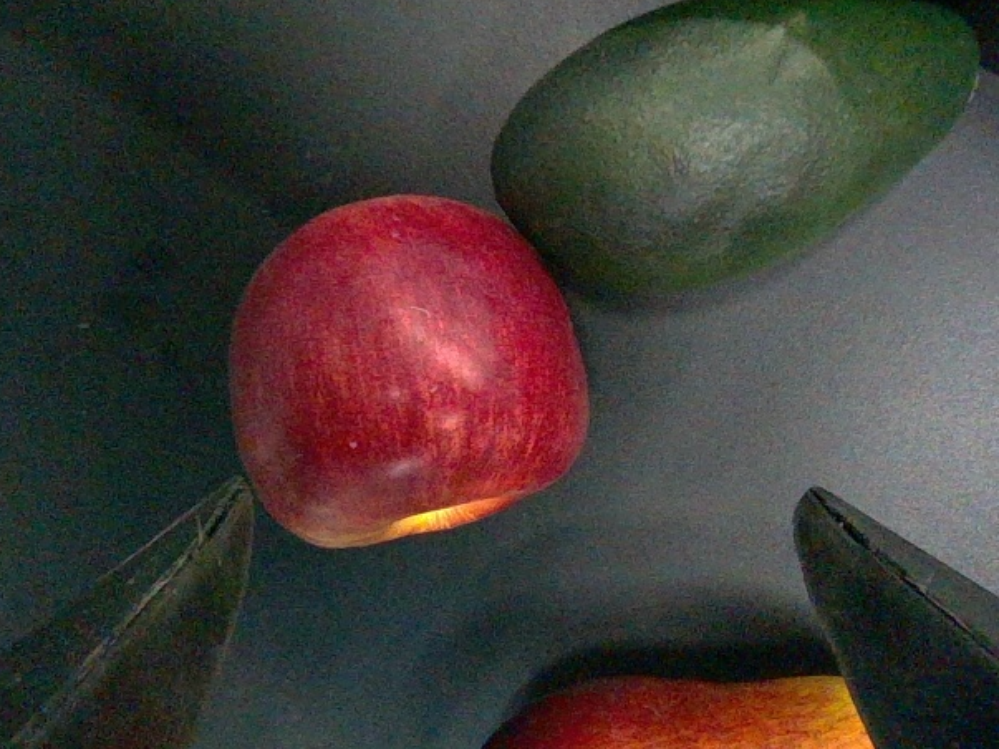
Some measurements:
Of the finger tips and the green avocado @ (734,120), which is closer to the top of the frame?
The green avocado @ (734,120) is closer to the top edge than the finger tips.
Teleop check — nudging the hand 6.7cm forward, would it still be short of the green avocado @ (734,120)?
no
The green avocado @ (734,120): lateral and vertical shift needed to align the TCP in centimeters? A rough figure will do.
Approximately 4cm to the right and 5cm up.
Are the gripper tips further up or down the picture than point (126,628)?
The gripper tips are further up in the picture.
